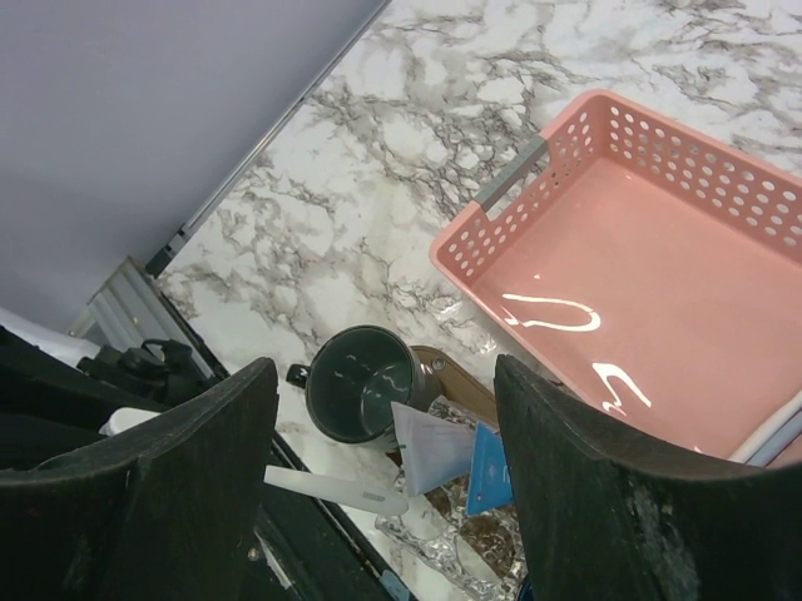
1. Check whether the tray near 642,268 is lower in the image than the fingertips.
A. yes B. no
B. no
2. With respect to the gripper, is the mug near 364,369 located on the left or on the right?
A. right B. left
B. left
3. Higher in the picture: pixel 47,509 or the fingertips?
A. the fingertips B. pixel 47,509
A. the fingertips
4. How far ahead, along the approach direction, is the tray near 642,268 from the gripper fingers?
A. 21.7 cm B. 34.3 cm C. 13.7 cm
A. 21.7 cm
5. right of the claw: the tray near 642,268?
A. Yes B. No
A. Yes
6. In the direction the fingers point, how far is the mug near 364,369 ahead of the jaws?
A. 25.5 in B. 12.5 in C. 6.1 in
C. 6.1 in
